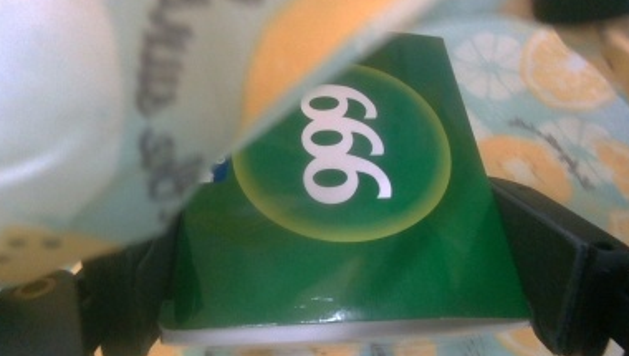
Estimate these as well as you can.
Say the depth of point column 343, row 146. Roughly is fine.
roughly 9 centimeters

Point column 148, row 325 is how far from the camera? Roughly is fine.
roughly 7 centimeters

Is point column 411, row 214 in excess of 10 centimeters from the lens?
no

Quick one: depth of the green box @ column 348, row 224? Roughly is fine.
roughly 8 centimeters

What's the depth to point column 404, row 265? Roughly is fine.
roughly 8 centimeters

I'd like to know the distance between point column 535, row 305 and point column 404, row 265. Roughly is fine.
roughly 3 centimeters

